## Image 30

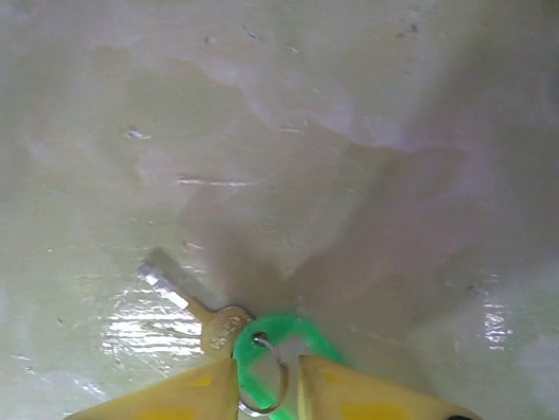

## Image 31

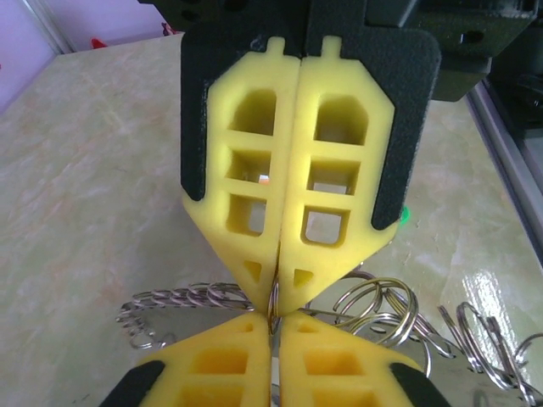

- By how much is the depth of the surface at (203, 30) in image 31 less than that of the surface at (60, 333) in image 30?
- 1.4 inches
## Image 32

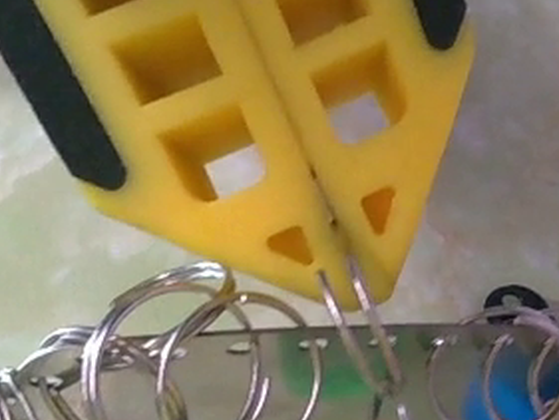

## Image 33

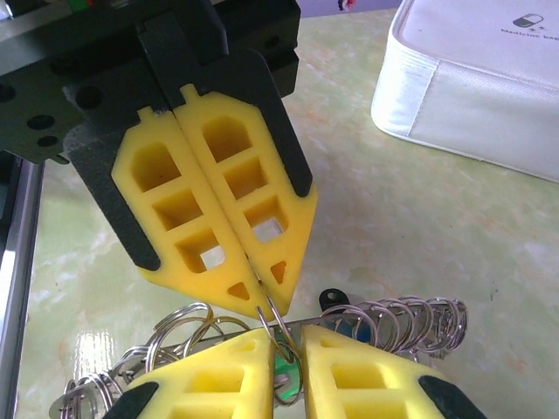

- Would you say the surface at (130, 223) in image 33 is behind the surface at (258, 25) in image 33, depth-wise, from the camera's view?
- No
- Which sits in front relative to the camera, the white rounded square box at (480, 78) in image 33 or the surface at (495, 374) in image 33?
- The surface at (495, 374) in image 33
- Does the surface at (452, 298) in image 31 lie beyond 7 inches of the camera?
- Yes
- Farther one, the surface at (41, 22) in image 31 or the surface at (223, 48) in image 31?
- The surface at (41, 22) in image 31
